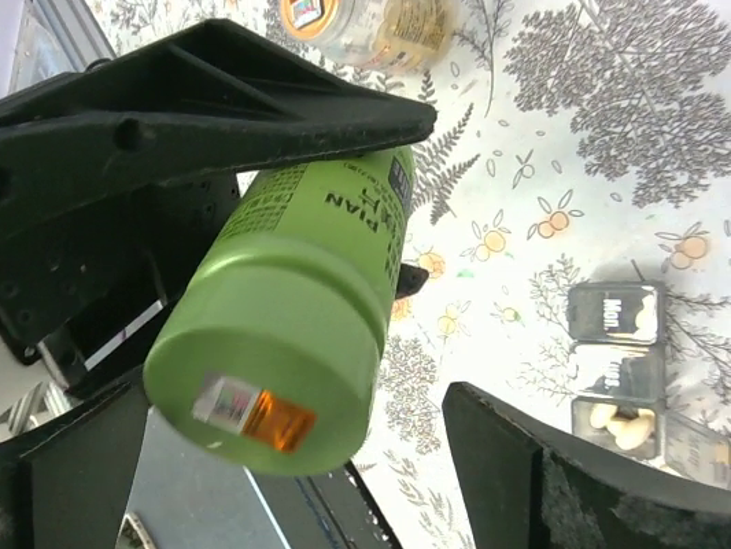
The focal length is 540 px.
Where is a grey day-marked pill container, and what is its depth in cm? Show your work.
Position in the image: (623, 313)
Endpoints: (616, 283), (616, 342)
Size in pixels = 342 - 283 = 59 px
Real size ~ 2.8 cm
Depth = focal length * real size / size in pixels = 540 * 2.8 / 59 = 25.6 cm
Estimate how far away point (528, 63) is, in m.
0.275
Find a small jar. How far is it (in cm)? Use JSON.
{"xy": [388, 32], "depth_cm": 26.4}
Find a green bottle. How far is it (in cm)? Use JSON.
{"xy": [262, 361], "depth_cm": 10.4}
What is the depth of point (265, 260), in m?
0.114
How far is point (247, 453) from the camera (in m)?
0.127
